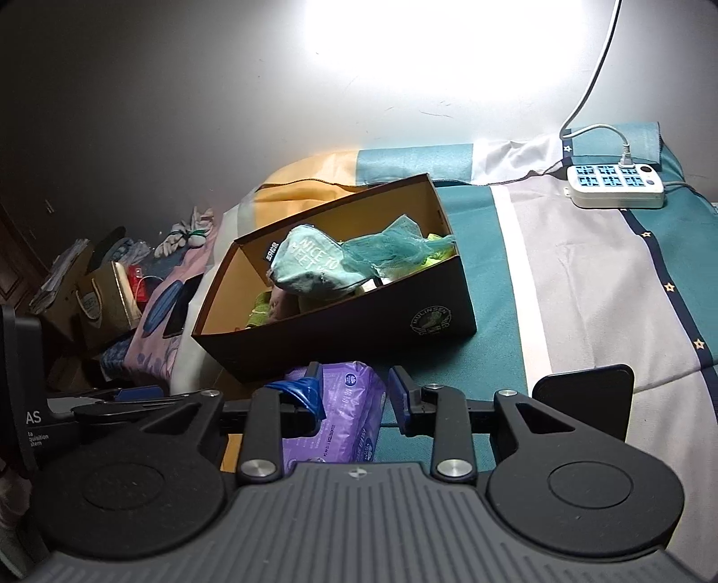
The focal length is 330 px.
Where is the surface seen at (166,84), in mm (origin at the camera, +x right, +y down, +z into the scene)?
(-486, -520, 623)

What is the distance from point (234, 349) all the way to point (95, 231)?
1.30 meters

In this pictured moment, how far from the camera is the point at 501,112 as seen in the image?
0.54 metres

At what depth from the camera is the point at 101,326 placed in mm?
715

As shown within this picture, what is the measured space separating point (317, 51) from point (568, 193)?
0.54m

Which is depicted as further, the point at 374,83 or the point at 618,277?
the point at 374,83

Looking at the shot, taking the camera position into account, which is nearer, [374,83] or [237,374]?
[237,374]

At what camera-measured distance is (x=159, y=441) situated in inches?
2.28

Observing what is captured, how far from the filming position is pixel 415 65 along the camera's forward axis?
0.52 m

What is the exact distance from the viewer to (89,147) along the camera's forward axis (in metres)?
0.81

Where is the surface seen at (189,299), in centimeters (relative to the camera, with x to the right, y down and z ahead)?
(-38.3, 2.3, 68.7)

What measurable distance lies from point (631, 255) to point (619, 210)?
0.12m

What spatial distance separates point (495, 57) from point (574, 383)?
57.9cm

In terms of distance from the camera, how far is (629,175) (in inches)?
15.16

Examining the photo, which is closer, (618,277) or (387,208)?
(618,277)

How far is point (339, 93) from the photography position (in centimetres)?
59.4

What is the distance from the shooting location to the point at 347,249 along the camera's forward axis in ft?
1.16

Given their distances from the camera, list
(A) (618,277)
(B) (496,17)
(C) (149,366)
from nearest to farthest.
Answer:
(A) (618,277) < (B) (496,17) < (C) (149,366)

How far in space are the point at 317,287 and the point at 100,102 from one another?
1.02 meters

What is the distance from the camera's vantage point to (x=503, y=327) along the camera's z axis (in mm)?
350

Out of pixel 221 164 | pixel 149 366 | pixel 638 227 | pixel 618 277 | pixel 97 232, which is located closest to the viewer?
pixel 618 277

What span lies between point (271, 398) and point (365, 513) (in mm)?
48

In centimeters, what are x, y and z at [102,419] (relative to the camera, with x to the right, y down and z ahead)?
(-14.1, 7.2, 13.4)
